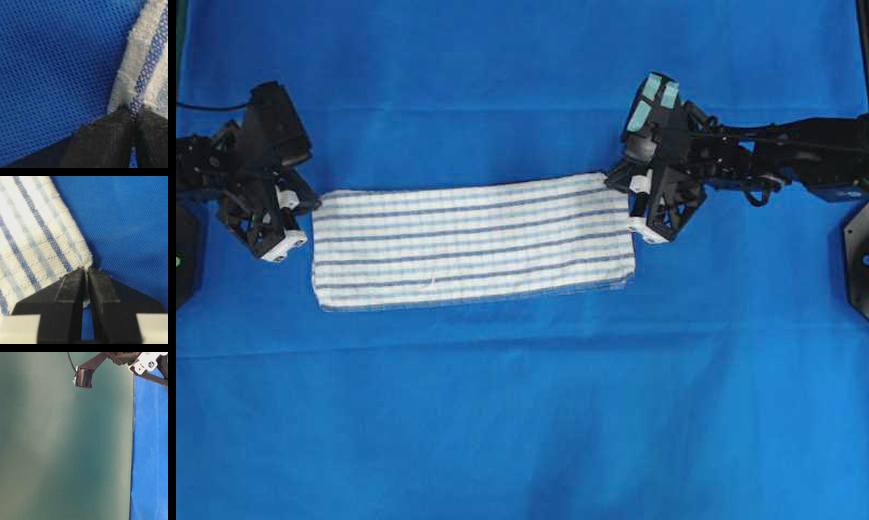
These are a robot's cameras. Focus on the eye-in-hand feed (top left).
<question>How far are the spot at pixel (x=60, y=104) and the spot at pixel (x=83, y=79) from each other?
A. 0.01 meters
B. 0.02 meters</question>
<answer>A.</answer>
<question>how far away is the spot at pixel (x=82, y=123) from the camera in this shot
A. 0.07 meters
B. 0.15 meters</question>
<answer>B.</answer>
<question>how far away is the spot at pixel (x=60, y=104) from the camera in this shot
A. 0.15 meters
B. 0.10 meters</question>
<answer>A.</answer>
